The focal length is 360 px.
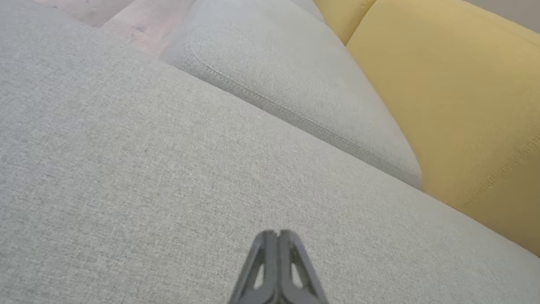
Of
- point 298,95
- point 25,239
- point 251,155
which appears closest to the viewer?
point 25,239

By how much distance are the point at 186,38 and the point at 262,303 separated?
2.156 feet

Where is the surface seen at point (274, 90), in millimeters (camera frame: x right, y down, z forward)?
(9, -103, 638)

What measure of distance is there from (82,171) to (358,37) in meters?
1.503

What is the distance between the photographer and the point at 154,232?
0.208 meters

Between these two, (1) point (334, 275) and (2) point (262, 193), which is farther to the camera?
(2) point (262, 193)

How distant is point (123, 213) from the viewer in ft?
0.686

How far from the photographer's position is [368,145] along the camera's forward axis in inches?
27.07

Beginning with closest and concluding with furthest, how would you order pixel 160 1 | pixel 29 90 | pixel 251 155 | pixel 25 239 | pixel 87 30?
pixel 25 239 < pixel 29 90 < pixel 251 155 < pixel 87 30 < pixel 160 1

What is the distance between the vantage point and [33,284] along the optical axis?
0.509ft

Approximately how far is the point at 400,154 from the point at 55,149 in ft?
2.122

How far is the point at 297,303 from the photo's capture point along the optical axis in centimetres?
7.2

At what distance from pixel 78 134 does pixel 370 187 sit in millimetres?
301

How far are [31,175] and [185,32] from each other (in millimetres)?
557

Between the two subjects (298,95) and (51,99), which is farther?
(298,95)

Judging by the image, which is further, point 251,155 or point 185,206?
point 251,155

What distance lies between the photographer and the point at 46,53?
1.032ft

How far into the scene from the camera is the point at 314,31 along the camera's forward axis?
1.180 meters

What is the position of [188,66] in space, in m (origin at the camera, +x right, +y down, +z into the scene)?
(-0.130, -0.134, 0.609)

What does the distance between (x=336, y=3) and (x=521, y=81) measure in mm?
1387

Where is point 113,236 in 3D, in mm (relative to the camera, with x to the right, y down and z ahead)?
(-85, 46, 193)

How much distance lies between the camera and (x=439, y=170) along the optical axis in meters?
0.782

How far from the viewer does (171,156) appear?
0.273 meters
